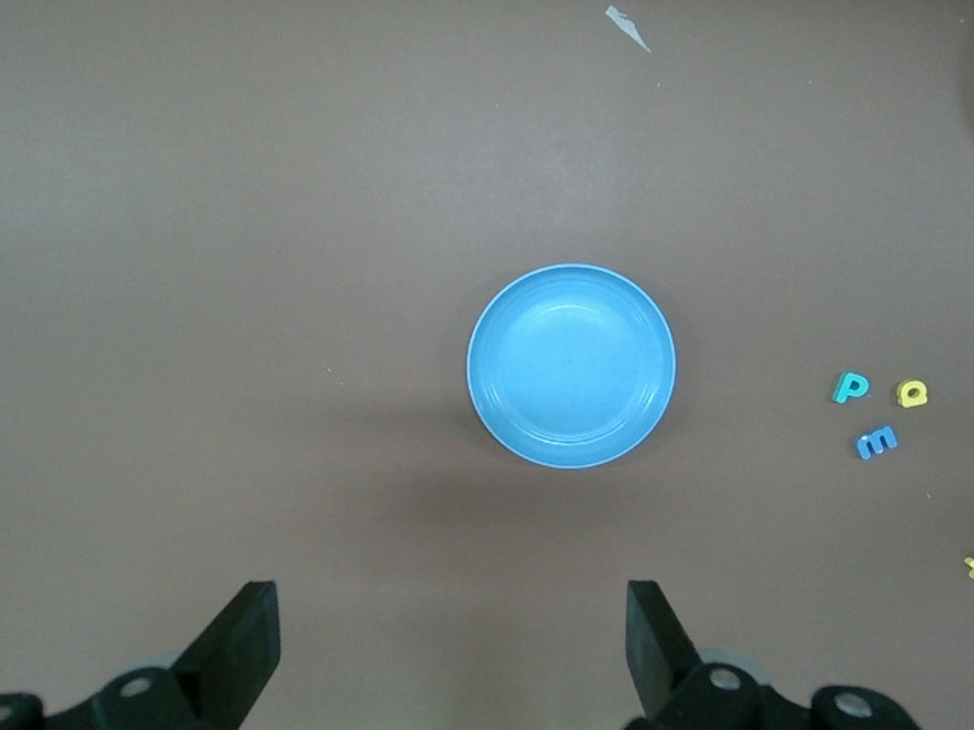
What does the blue plate at pixel (569,356) measure across?
A. 114 millimetres
B. 196 millimetres
C. 66 millimetres
D. 38 millimetres
=> B
